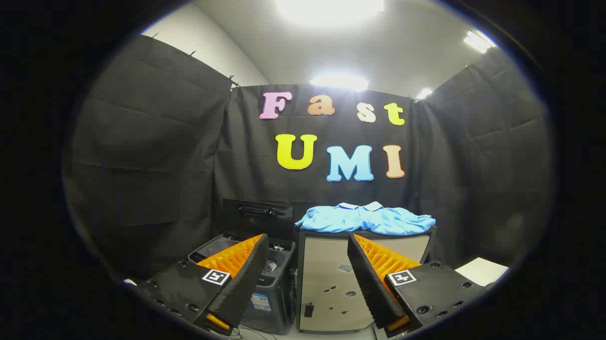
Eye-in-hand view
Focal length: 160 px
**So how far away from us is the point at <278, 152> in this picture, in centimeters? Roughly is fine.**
approximately 127 centimeters

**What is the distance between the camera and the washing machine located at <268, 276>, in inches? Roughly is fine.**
approximately 16 inches

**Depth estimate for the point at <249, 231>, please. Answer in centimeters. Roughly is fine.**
approximately 70 centimeters

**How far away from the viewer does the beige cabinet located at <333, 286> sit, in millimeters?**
approximately 350 millimeters

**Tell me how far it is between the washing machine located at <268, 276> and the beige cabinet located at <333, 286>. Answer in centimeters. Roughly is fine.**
approximately 21 centimeters

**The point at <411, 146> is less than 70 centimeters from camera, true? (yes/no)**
no

